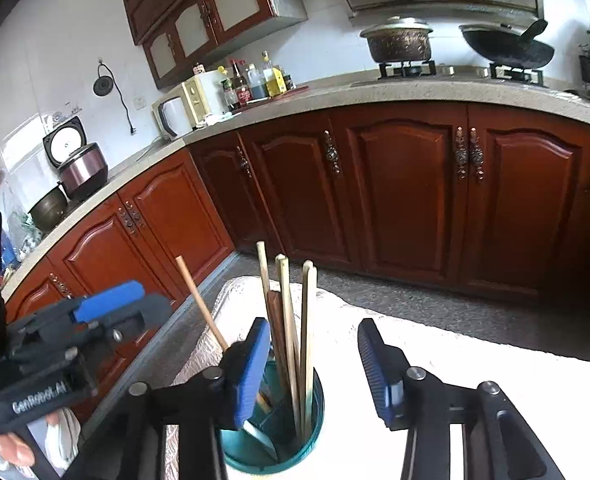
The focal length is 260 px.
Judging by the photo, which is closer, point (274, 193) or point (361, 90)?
point (361, 90)

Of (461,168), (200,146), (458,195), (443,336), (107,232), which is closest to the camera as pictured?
(443,336)

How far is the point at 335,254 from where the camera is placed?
108.2 centimetres

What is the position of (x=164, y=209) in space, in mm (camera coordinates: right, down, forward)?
(-617, -150, 1106)

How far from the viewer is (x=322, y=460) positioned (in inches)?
8.43

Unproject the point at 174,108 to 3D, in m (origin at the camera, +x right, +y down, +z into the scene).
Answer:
(-0.634, -0.694, 1.119)

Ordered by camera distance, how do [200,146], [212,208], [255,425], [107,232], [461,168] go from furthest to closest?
[212,208] > [200,146] > [107,232] > [461,168] > [255,425]

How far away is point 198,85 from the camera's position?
3.651 ft

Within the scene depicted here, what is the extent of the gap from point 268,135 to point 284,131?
0.075m

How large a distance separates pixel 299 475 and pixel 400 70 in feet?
3.519

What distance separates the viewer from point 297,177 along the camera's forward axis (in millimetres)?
930

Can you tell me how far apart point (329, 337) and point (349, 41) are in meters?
1.262

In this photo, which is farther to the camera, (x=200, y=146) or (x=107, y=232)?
(x=200, y=146)

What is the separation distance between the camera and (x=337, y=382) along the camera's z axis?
0.282m

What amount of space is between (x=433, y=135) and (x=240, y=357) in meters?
0.696

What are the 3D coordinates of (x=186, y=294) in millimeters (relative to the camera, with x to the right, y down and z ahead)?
(-575, 280, 1261)

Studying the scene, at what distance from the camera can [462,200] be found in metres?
0.628

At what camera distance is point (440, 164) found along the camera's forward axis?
0.609 metres

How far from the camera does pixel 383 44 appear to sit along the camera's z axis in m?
0.604

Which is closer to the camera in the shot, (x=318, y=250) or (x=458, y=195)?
(x=458, y=195)

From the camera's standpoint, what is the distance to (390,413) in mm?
65

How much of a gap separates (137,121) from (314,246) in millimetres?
1403

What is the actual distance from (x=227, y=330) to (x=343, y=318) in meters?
0.189
